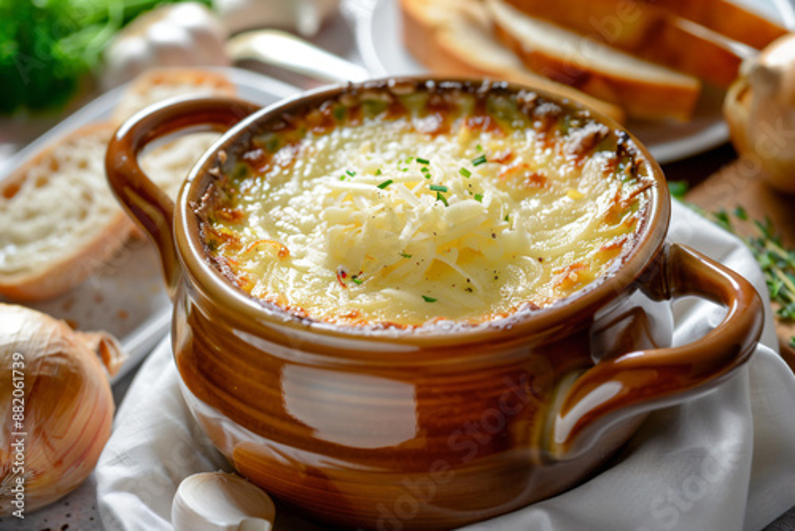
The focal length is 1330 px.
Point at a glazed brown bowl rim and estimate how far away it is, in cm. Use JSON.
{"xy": [436, 329], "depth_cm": 30.4}
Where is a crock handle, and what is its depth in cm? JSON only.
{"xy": [663, 364], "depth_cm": 30.2}
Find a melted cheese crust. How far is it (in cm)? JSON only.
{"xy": [423, 223], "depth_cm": 33.3}
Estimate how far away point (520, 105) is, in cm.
38.9
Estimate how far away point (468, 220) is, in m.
0.333
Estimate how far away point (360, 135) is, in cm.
39.2
